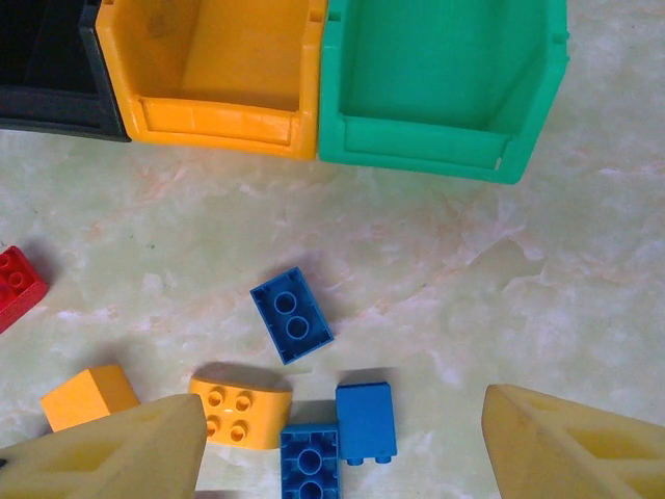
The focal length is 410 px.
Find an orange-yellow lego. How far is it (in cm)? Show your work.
Position in the image: (239, 411)
Opposite edges: (230, 445), (242, 385)
Apparent span = √((242 - 230)² + (445 - 385)²) = 61 px
True span ≈ 3.2 cm
Distance from the camera = focal length × true span / apparent span = 410 × 3.2 / 61 = 21.5 cm
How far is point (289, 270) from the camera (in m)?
0.24
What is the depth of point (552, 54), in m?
0.20
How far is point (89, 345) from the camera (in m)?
0.26
